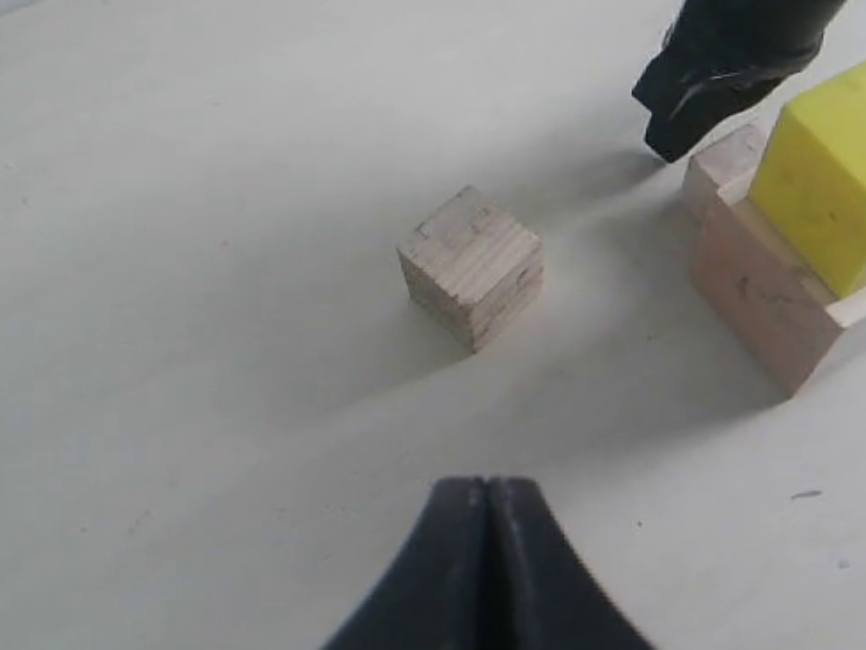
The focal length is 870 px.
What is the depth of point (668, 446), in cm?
40.9
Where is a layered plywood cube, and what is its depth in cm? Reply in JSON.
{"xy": [794, 324], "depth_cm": 37.7}
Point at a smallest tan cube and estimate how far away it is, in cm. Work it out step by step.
Position in the image: (471, 260)
Endpoints: (426, 219), (517, 311)
Apparent size = sqrt((517 - 426)**2 + (311 - 219)**2) = 129 px
Actual size ~ 6.4 cm
Distance from the camera = focal length * actual size / apparent size = 870 * 6.4 / 129 = 43.2 cm
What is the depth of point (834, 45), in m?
0.508
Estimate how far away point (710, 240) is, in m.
0.403
